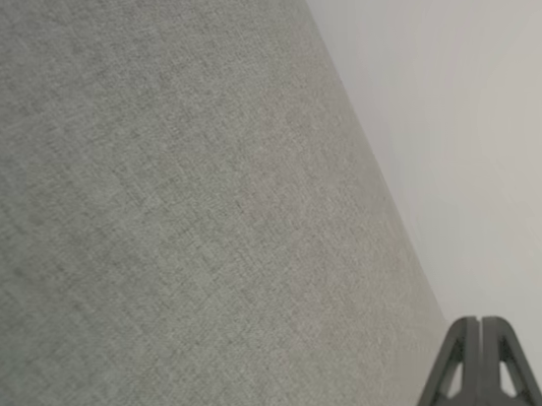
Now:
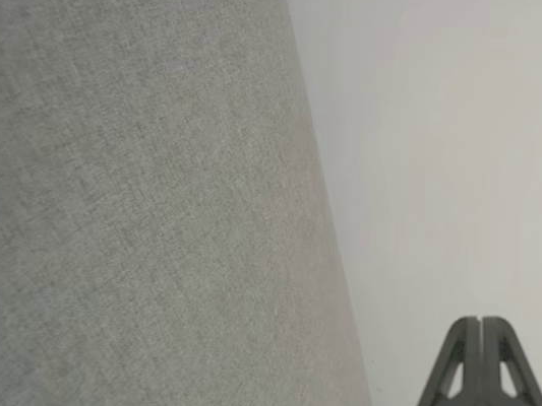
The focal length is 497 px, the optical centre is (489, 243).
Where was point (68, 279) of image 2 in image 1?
[208, 337]
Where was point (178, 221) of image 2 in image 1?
[283, 276]
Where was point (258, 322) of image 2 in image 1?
[366, 351]
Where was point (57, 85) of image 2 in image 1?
[170, 185]
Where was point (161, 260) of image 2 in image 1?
[275, 310]
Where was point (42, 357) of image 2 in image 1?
[200, 403]
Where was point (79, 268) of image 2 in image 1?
[214, 327]
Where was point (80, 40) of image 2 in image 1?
[180, 145]
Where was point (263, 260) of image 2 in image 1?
[360, 296]
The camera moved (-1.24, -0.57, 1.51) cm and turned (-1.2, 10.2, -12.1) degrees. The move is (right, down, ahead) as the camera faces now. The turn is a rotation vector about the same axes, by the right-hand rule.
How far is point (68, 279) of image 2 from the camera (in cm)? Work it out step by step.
Match in image 1: (208, 337)
Lens distortion: too large to triangulate
Depth by eye: about 15.1 cm
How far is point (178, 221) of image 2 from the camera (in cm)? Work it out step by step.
Match in image 1: (283, 276)
Lens distortion: small
With the camera's turn undone = (283, 276) rotated by (1.2, -10.2, 12.1) degrees = (169, 210)
Shift in y = 210 - 221 = -11 px
Pixels from centre = 210 - 243 = -33 px
Depth = (focal length * move down - pixels from centre * move ahead) / shift = (497 * (-0.57) - (-33) * 1.51) / (-11) = (-283.29 - (-49.83)) / (-11) = -233.46 / (-11) = 21.2 cm
